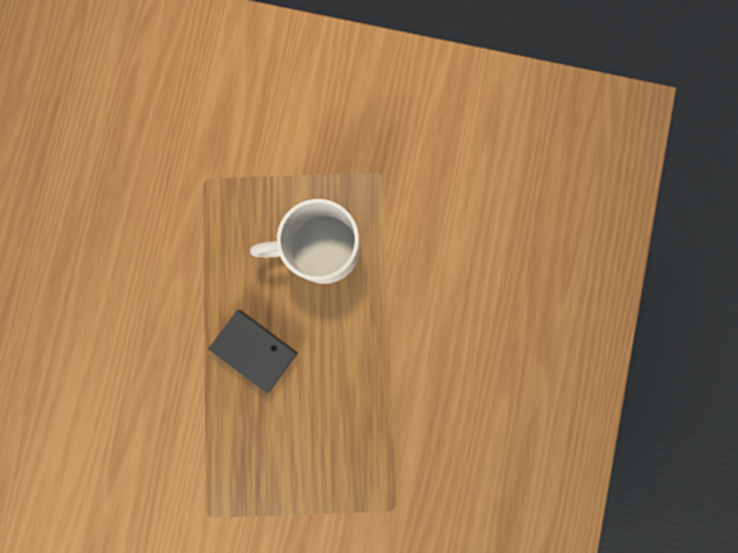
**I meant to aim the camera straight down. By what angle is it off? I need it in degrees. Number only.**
4

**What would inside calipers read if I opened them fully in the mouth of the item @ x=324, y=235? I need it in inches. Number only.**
2.8

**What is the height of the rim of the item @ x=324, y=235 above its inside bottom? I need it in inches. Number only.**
2.5

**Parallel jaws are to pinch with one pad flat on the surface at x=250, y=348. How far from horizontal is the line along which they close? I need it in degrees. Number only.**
90

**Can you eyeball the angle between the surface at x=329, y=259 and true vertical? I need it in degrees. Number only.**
90

